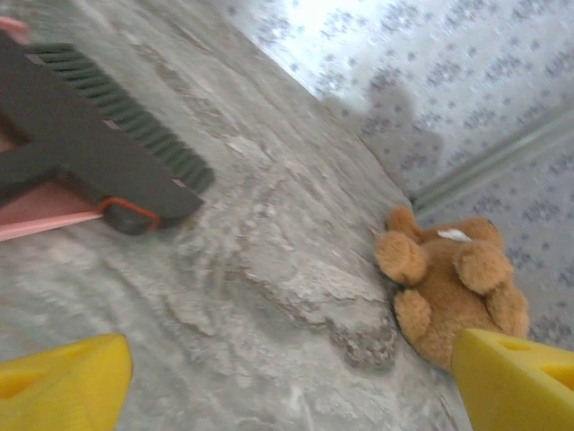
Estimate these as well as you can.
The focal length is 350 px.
Give me the range from the camera to the spot at column 123, row 305.
around 195 mm
For this image, is the spot at column 521, row 62 less than 700 mm away from the camera? Write 1 for yes and 0 for no.
1
How far does the spot at column 87, row 331 lie from the point of view of this shot?
around 175 mm
Would you say the spot at column 104, row 223 or the spot at column 260, row 265 is farther from the camera?
the spot at column 260, row 265
What depth does the camera see the spot at column 191, row 13 at?
around 421 mm
